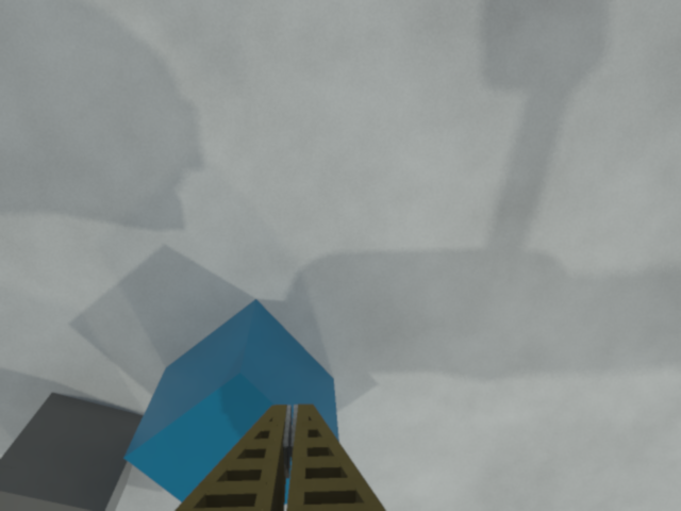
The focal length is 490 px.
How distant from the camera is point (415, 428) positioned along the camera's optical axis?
0.24m

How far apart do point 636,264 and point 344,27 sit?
16.2 centimetres

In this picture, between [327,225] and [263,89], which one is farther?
[327,225]

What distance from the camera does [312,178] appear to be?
193mm

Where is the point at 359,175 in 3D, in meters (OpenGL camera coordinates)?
(0.007, 0.032, -0.193)

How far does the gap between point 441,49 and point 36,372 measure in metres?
0.22

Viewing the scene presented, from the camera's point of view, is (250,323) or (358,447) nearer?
(250,323)

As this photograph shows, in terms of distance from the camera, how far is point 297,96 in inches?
7.13

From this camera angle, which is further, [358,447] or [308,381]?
[358,447]

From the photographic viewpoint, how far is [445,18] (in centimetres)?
17.5

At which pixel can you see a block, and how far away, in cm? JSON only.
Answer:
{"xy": [225, 398], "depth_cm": 16.3}

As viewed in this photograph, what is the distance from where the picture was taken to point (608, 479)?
0.26 m

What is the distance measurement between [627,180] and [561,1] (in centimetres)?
7.7

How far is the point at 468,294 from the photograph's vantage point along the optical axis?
0.709ft

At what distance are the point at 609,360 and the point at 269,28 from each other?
0.21m

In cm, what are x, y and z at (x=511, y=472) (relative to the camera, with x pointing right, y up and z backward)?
(9.0, -11.4, -25.7)

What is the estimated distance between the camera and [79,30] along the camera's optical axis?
0.553ft

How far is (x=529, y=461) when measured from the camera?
255mm
